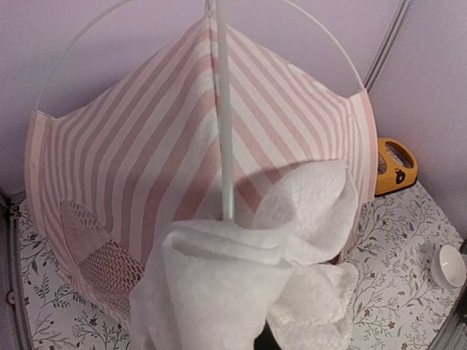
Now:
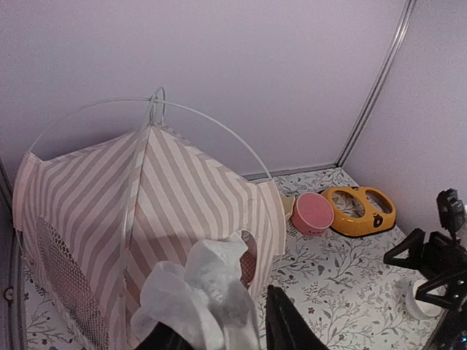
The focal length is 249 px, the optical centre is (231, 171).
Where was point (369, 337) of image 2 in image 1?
[395, 311]
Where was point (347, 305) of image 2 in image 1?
[372, 275]
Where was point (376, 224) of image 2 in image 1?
[398, 181]
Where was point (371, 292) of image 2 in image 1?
[396, 258]
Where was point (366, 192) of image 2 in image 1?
[386, 143]
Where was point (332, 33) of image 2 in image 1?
out of view
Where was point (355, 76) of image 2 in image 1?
[371, 16]
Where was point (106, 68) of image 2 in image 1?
[74, 28]
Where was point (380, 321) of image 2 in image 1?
[405, 292]
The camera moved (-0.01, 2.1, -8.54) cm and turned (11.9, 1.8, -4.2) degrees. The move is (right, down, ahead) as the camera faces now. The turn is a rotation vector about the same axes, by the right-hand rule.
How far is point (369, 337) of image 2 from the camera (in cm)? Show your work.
Same point in image 1: (395, 311)
Lens distortion: too large to triangulate
Depth by eye: about 42.0 cm
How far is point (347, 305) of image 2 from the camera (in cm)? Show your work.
Same point in image 1: (372, 275)
Lens distortion: too large to triangulate
Depth by eye: about 48.6 cm
